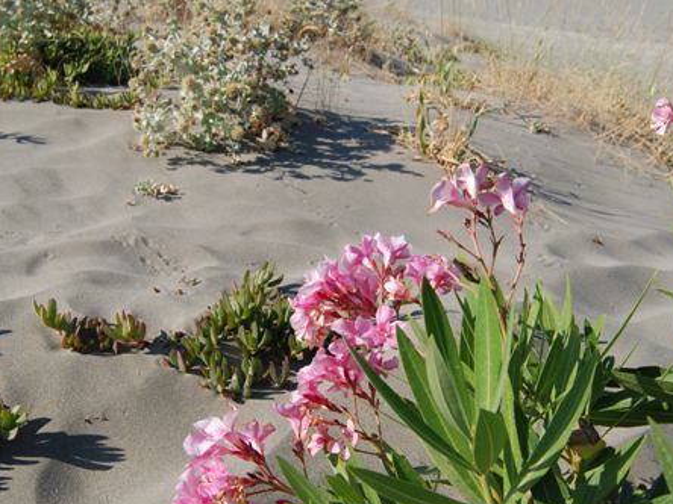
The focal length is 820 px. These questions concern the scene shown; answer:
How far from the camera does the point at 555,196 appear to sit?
5.00 m

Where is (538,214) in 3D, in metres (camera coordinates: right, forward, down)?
(1.13, 4.59, -0.21)

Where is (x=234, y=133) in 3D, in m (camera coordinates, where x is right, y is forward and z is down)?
(-0.59, 4.77, -0.68)

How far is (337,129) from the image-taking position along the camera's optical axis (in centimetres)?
559

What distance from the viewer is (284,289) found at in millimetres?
3396

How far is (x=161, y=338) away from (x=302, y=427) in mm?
1608

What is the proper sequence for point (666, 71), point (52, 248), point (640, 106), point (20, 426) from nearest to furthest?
point (20, 426) < point (52, 248) < point (640, 106) < point (666, 71)

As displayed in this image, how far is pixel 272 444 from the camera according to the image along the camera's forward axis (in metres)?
2.48

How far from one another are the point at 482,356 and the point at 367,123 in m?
4.82

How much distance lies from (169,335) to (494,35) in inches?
441

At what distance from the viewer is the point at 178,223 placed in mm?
4056

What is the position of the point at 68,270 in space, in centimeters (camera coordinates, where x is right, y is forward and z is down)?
(-112, 347, 8)

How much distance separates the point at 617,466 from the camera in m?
1.27

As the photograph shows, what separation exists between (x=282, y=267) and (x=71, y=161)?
5.92 feet

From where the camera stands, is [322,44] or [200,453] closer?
[200,453]

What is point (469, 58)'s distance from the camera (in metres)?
10.7

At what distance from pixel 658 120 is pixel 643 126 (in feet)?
15.6

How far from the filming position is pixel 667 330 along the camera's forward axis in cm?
327

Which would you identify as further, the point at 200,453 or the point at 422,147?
the point at 422,147

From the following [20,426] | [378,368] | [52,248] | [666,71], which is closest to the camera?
[378,368]

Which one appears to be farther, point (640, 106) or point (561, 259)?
point (640, 106)

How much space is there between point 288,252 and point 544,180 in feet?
7.24

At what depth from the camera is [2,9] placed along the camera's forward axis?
5771mm
